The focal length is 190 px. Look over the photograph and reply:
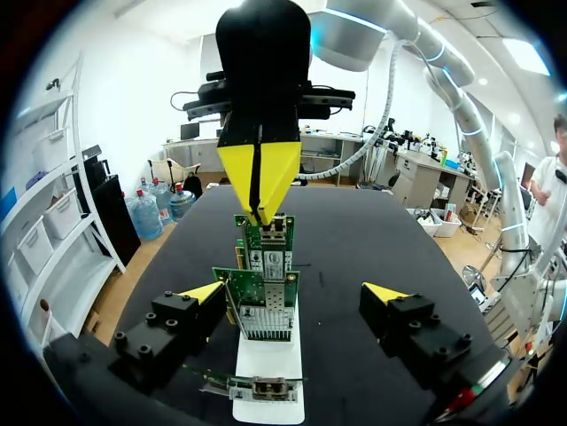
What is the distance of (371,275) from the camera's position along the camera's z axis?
1.041 feet

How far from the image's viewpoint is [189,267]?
0.310 m

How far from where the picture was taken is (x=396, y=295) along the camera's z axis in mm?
81

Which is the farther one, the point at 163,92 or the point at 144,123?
the point at 163,92

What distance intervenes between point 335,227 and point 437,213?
2043mm

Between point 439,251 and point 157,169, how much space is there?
235.7 centimetres

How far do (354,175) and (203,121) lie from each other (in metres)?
2.640

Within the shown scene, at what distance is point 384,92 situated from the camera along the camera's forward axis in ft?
7.476

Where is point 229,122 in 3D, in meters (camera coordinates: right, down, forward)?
(-0.043, -0.065, 0.112)

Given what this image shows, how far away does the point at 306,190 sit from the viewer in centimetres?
62.5

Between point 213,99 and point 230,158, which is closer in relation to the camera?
point 230,158

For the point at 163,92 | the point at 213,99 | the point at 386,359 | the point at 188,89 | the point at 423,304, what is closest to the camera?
the point at 423,304

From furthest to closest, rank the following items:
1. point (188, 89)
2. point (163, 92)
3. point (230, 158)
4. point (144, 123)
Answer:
point (188, 89) → point (163, 92) → point (144, 123) → point (230, 158)

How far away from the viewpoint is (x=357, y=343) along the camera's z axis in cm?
20.4

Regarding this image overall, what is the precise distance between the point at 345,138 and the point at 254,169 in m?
2.534

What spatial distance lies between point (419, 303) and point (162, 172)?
2214 millimetres

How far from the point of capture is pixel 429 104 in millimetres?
2156

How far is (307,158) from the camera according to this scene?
2.740m

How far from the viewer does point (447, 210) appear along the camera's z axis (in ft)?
5.249

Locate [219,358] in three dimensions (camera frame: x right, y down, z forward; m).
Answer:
(-0.095, 0.183, 0.177)

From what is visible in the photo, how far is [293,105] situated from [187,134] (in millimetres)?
2721

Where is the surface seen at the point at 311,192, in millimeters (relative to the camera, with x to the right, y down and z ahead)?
(63, -83, 615)

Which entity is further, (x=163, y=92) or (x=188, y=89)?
(x=188, y=89)
